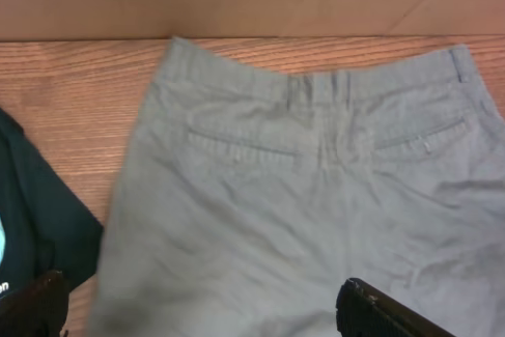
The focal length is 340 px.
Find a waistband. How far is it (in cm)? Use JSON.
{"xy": [191, 64], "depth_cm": 42.1}
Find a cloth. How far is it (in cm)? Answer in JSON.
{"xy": [306, 180], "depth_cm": 40.8}
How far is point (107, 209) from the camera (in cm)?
38.0
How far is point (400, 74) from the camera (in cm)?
44.7
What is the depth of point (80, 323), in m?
0.356
